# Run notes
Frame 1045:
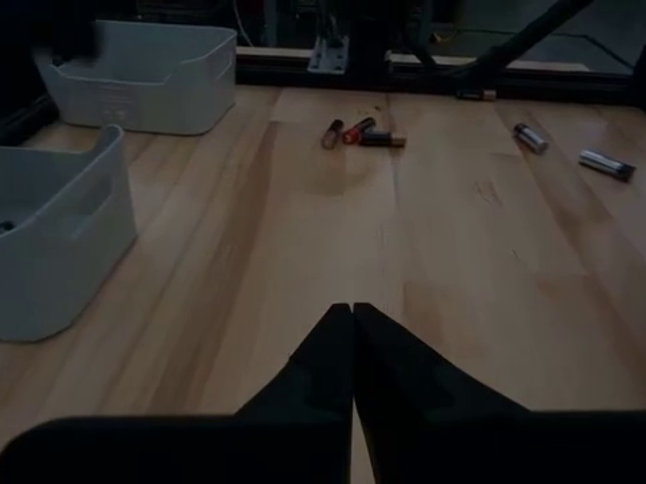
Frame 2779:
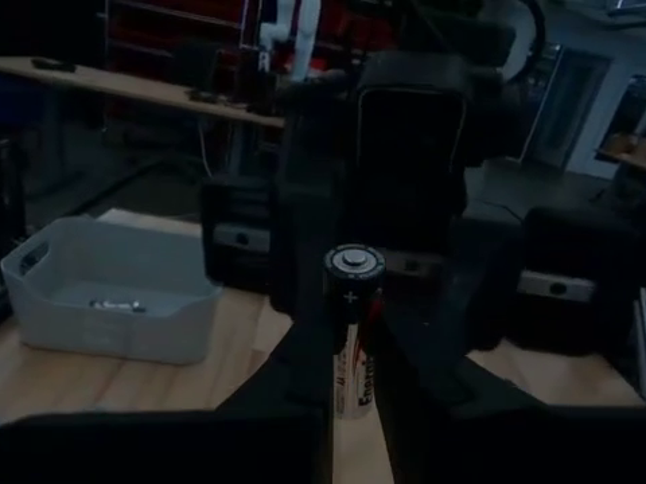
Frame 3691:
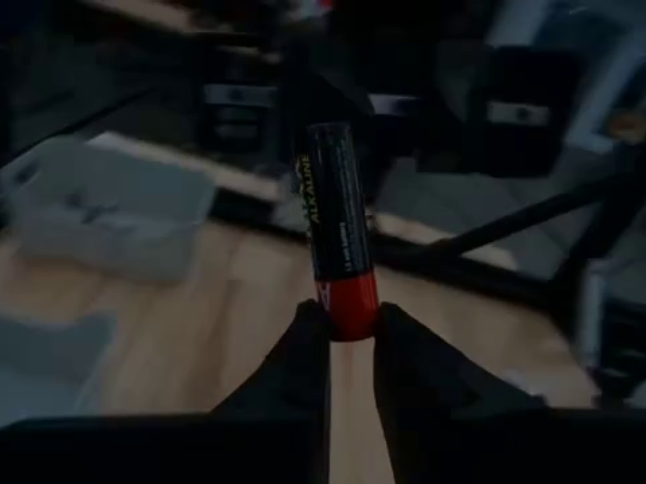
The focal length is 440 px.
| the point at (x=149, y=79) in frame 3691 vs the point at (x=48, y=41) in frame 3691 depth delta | 55.2 centimeters |
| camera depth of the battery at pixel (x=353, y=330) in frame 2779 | 10.3 centimeters |
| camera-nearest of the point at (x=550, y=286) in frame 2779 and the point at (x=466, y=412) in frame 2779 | The point at (x=466, y=412) in frame 2779 |
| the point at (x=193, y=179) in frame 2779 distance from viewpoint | 319.5 centimeters |
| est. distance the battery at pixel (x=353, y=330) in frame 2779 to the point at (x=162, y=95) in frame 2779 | 266.6 centimeters |
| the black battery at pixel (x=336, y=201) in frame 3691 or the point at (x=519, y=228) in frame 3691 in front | The black battery at pixel (x=336, y=201) in frame 3691 |
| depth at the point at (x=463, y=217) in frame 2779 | 18.1 centimeters |
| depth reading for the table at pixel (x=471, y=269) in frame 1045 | 31.7 centimeters |
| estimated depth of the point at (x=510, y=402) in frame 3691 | 6.0 centimeters |
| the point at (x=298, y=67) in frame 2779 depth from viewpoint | 238.3 centimeters |
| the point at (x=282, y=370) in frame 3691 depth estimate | 6.9 centimeters |
